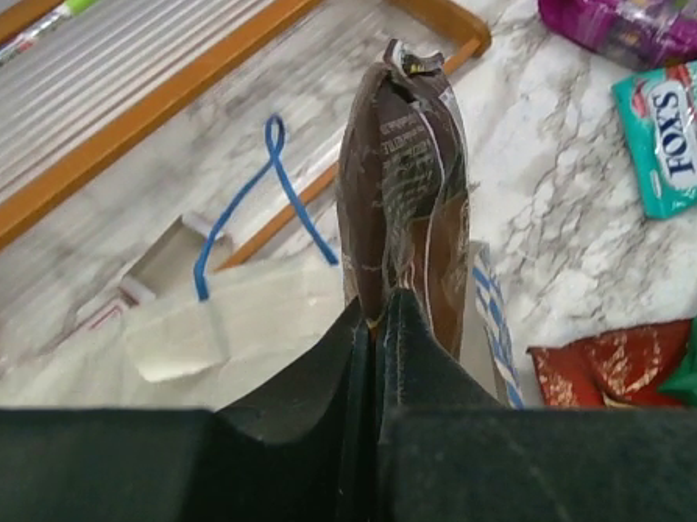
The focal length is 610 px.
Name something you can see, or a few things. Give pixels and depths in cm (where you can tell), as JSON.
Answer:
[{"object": "brown pack", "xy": [407, 195], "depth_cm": 15.1}, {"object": "blue string handle", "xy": [270, 203]}]

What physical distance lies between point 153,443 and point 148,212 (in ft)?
1.703

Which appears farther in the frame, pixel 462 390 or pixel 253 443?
pixel 462 390

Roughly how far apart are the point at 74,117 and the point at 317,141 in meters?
0.211

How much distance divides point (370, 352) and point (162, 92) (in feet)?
1.033

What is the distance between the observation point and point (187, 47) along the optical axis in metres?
0.399

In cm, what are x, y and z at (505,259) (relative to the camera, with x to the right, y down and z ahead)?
(12.6, -0.1, 48.1)

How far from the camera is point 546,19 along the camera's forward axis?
55.6 centimetres

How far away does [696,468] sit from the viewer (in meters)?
0.030

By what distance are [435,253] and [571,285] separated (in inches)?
13.06

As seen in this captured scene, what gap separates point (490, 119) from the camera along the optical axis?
1.752 ft

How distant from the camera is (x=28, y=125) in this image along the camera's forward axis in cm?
38.2

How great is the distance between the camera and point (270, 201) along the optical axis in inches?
20.49

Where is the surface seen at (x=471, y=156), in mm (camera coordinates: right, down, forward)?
(107, -91, 521)

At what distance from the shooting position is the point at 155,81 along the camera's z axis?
0.387 m

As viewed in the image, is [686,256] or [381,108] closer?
[381,108]

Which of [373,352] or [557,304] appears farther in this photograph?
[557,304]

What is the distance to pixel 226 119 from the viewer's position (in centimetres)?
55.8
